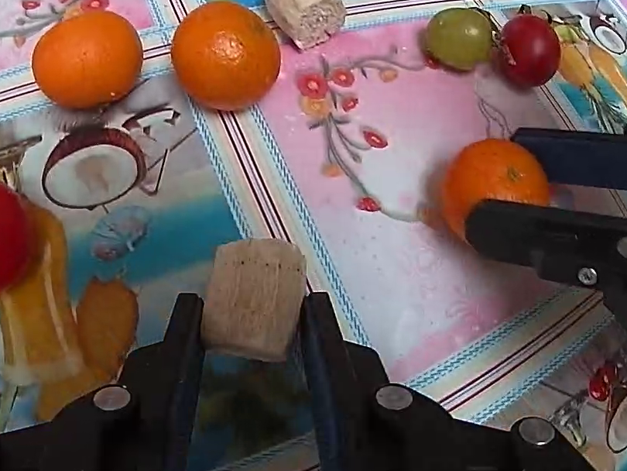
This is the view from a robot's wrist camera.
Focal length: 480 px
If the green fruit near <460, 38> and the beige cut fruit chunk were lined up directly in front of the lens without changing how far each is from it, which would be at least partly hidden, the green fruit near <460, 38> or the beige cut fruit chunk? the green fruit
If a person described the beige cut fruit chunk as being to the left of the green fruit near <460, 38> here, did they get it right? yes
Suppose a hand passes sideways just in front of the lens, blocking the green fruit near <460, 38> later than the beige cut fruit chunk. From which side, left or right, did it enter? left
